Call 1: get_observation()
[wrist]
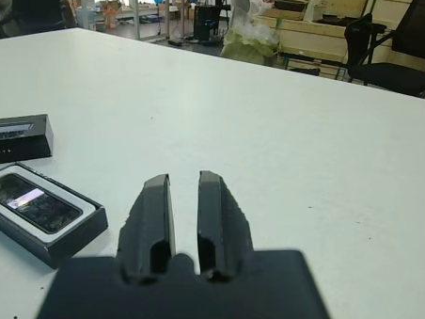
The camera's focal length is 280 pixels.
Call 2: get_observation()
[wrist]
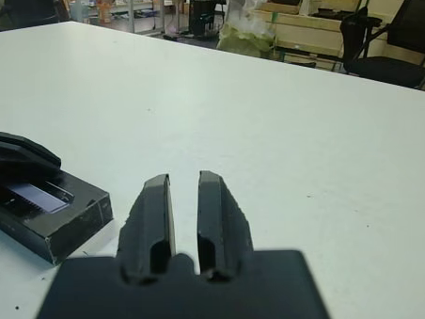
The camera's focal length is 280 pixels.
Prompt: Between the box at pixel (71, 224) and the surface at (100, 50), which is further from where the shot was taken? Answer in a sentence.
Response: The surface at (100, 50) lies farther out.

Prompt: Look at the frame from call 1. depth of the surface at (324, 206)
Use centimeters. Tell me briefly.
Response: Estimated at 25 cm.

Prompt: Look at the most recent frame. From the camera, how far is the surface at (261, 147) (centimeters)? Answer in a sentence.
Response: That's 32 cm.

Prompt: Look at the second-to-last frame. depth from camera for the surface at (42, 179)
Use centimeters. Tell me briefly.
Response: 22 cm from the camera.

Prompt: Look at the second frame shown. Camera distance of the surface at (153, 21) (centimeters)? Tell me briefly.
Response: Depth: 438 cm.

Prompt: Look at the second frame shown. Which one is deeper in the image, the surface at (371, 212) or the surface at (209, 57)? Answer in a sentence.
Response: I'd go with the surface at (209, 57).

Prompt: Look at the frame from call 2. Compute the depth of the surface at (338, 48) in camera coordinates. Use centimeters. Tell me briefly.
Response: About 238 cm from the camera.

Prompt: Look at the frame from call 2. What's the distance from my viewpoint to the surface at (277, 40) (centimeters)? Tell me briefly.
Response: Looks like 259 cm.

